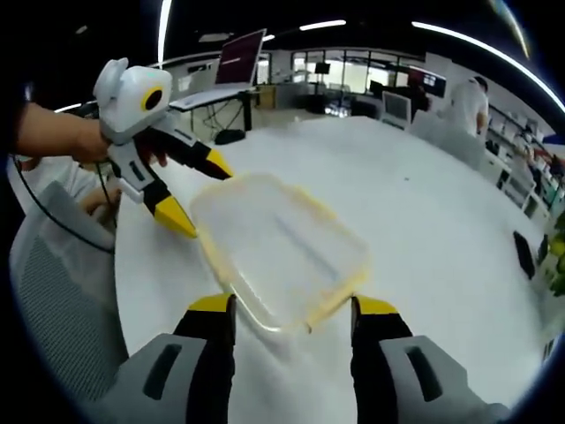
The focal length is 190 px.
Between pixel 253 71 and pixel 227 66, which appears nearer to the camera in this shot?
pixel 253 71

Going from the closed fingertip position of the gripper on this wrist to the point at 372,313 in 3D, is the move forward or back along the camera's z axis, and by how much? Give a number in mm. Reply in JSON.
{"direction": "back", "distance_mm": 48}

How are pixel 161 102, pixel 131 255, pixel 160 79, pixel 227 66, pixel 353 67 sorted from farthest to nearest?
pixel 353 67
pixel 227 66
pixel 131 255
pixel 161 102
pixel 160 79

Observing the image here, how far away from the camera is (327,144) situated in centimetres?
50.0

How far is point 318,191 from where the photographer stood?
0.320m

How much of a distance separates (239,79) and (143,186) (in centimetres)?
62.4

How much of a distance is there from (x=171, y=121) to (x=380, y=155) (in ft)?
1.653

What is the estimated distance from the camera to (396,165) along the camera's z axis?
1.408 ft

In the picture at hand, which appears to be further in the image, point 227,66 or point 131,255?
point 227,66

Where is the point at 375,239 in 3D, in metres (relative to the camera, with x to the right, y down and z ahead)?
(0.118, 0.034, 0.239)

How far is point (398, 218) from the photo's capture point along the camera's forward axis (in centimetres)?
27.3

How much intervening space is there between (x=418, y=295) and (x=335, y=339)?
11.7cm

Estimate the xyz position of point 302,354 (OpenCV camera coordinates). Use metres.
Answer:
(0.011, 0.126, 0.135)

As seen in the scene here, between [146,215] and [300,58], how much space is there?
5.944m

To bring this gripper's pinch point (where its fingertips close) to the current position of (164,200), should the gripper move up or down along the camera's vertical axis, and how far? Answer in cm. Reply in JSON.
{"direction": "up", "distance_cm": 6.9}

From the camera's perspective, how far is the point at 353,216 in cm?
27.3

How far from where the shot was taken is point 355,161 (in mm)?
423

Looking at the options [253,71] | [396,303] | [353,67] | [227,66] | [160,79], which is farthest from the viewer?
[353,67]

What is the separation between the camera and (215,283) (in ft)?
0.614

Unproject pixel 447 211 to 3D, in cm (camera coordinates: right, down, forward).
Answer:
(33.2, -0.8, 29.3)

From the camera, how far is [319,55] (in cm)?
387.2

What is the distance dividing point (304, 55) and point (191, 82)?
134.99 inches

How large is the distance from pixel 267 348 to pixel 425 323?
172 mm

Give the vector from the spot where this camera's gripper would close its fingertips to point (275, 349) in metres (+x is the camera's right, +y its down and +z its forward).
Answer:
(-0.024, 0.067, 0.011)

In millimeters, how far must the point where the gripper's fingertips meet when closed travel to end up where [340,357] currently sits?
83

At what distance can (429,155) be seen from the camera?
0.550 metres

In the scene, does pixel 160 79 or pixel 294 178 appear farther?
pixel 294 178
